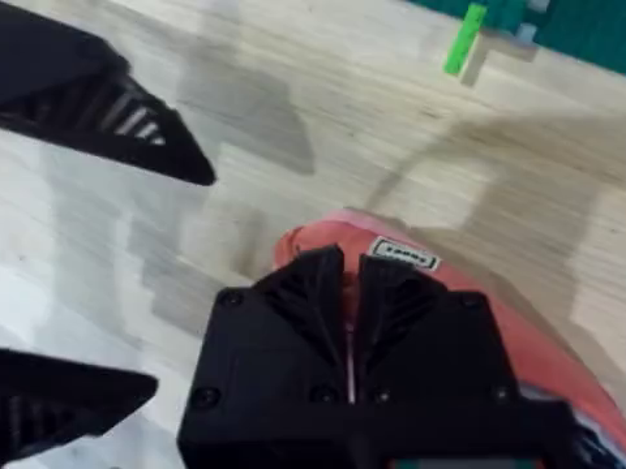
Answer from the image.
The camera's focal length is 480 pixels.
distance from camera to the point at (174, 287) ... 35 centimetres
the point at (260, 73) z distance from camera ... 31 centimetres
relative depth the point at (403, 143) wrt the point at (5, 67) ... 11 centimetres
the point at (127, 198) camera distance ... 36 centimetres
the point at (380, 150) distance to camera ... 29 centimetres
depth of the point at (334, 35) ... 29 centimetres
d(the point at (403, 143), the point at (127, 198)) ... 21 centimetres
